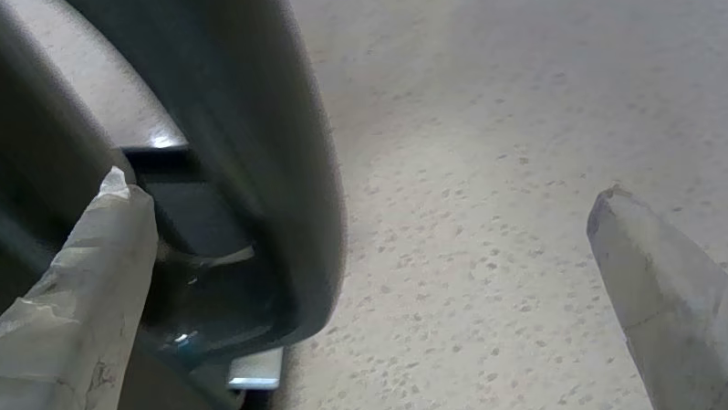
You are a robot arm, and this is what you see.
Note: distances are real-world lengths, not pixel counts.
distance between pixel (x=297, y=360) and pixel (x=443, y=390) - 6.3 cm
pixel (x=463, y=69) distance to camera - 33.7 cm
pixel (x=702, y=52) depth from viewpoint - 32.8 cm
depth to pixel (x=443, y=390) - 23.4 cm
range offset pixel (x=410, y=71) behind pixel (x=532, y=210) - 6.0 cm
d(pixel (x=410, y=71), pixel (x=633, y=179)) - 13.1 cm
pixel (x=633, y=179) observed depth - 28.8 cm
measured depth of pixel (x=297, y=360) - 24.8 cm
